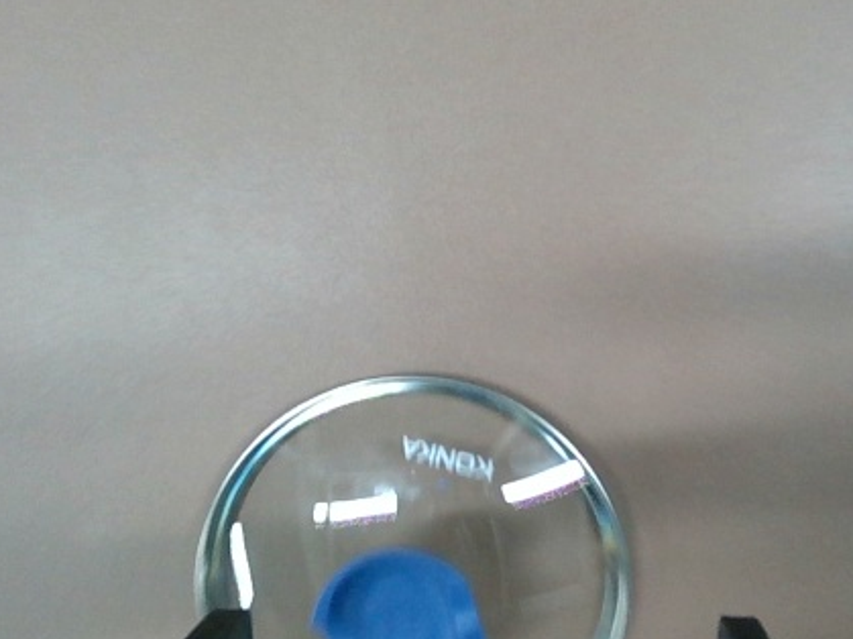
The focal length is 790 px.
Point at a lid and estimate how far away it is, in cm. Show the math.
Location: (414, 536)
Endpoints: (206, 524), (621, 628)
Span in pixels = sqrt((621 - 206)^2 + (628 - 524)^2) = 428 px
Actual span ≈ 17.5 cm
Depth = focal length * actual span / span in pixels = 790 * 17.5 / 428 = 32.3 cm
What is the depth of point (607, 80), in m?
0.31
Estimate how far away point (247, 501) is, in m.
0.32
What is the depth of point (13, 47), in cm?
29.8
